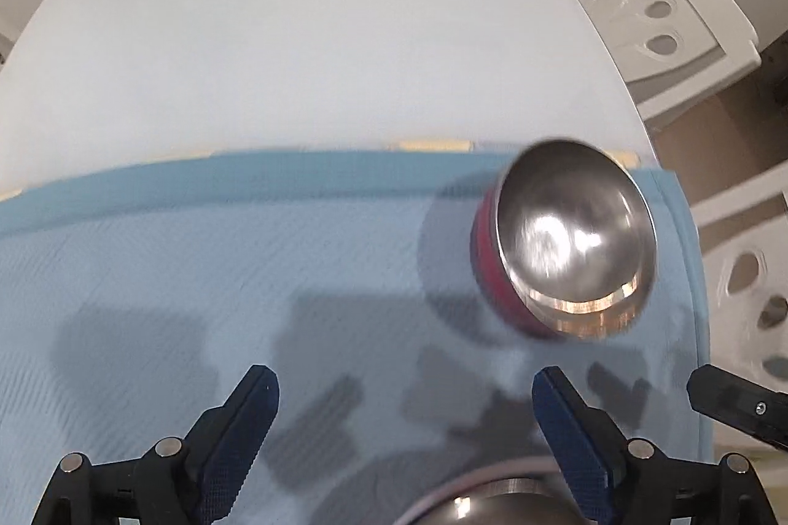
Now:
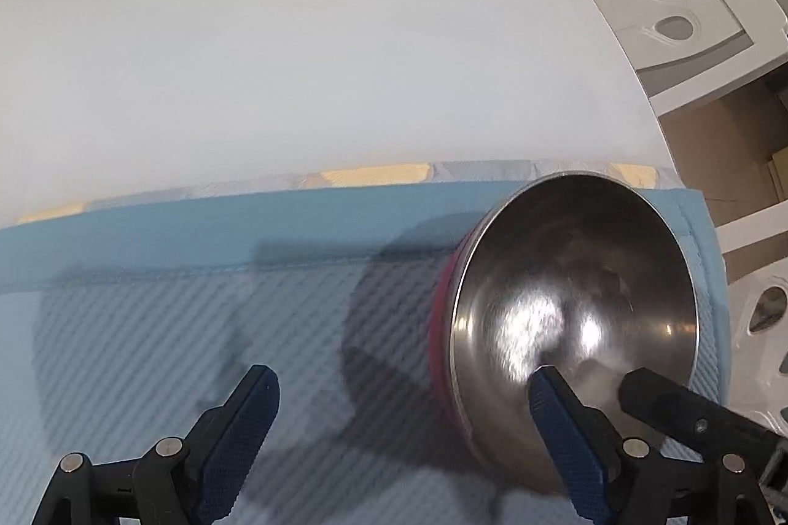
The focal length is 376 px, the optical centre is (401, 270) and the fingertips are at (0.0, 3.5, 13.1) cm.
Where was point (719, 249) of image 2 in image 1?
[692, 217]
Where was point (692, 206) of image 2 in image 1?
[667, 183]
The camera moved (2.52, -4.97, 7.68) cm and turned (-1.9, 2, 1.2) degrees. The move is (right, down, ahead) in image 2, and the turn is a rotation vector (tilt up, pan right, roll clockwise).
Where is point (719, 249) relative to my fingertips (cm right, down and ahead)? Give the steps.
Same point in image 1: (692, 217)
Lens distortion: too large to triangulate
Estimated depth: about 21.0 cm
Right of the camera: about 24.3 cm
Down from the camera: about -1.6 cm
From the fingertips = (right, down, depth) - fingertips = (24.3, -1.6, 21.0) - (0.0, 3.5, 13.1) = (24.3, -5.1, 7.9) cm
If I closed now, would that point be between the fingertips? no
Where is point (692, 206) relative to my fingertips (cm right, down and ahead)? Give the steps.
Same point in image 1: (667, 183)
Lens distortion: large, but it mostly cancels out here
Corrected for the turn = (667, 183) rotated by (1.9, -2, -1.2) degrees = (648, 167)
Parallax in x = 648 - 692 = -44 px
Pixels from centre = 648 - 401 = 247 px
Depth = (focal length * move right - pixels from centre * move ahead) / parallax = (376 * 2.52 - 247 * 7.68) / (-44) = (947.52 - 1896.96) / (-44) = -949.44 / (-44) = 21.6 cm
Right of the camera: about 21.8 cm
Down from the camera: about -4.8 cm
From the fingertips = (right, down, depth) - fingertips = (21.8, -4.8, 21.6) - (0.0, 3.5, 13.1) = (21.8, -8.3, 8.5) cm
If I closed now, would that point be between the fingertips? no
